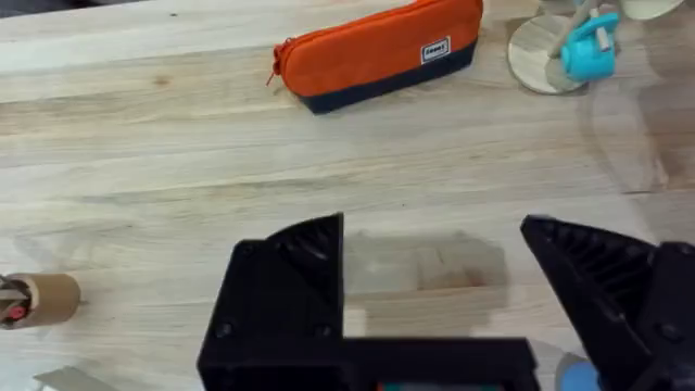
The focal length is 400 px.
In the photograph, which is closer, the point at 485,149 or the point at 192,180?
the point at 485,149

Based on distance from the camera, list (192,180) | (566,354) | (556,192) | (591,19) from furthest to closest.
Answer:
(192,180) > (556,192) > (566,354) > (591,19)

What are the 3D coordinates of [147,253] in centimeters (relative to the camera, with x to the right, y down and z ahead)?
(-23.9, 6.5, 47.9)

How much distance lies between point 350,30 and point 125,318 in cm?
41.3

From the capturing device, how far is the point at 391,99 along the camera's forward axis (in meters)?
0.49

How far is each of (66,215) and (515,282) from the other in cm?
54.8

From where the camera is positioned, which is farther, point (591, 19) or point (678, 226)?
point (678, 226)

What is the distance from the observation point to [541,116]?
466mm

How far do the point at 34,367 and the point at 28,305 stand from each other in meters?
0.10

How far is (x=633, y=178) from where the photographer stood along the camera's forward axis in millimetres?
439

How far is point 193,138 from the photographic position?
1.671ft

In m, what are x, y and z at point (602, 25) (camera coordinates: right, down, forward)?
(0.243, -0.164, 0.373)

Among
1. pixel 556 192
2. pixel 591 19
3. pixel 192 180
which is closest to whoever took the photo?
pixel 591 19

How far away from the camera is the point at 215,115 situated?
1.687ft

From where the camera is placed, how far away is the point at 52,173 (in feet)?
1.71

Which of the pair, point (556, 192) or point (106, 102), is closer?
point (556, 192)

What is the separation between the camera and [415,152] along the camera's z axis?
472mm

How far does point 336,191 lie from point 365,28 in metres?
0.18

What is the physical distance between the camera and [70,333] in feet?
1.53

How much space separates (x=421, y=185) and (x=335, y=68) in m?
0.17

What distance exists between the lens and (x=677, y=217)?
0.42 metres

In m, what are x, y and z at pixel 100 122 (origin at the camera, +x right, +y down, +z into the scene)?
(-0.328, -0.104, 0.531)

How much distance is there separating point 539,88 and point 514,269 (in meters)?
0.21
